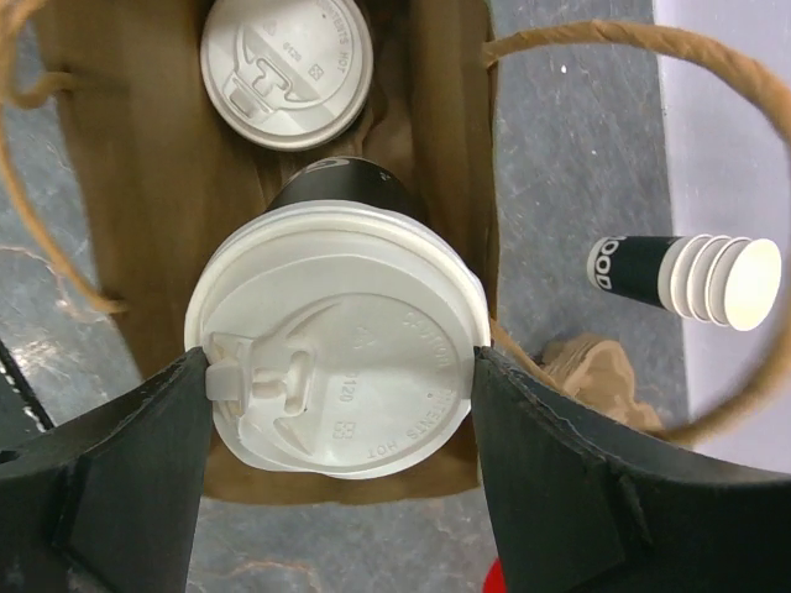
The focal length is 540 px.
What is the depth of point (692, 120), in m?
0.627
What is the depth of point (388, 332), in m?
0.134
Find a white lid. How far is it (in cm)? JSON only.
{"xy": [284, 52], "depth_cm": 26.5}
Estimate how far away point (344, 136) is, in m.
0.303
